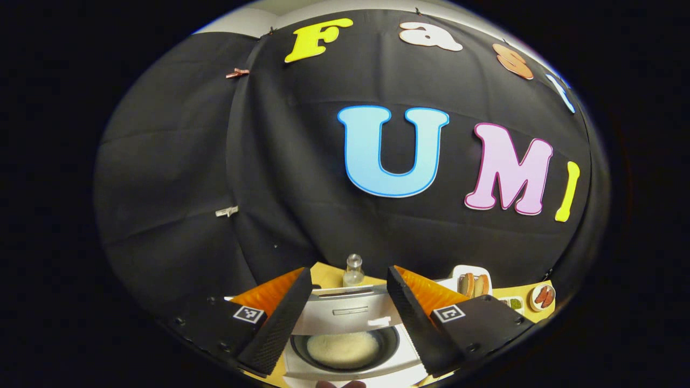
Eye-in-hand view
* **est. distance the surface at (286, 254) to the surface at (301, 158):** 19.6 inches
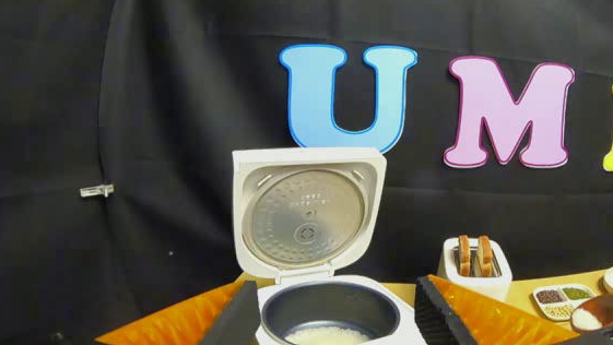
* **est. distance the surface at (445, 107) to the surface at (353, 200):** 15.5 inches
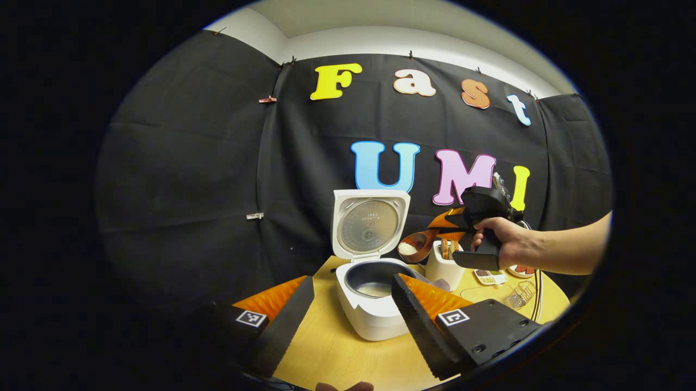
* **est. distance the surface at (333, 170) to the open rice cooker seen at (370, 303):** 26.9 inches
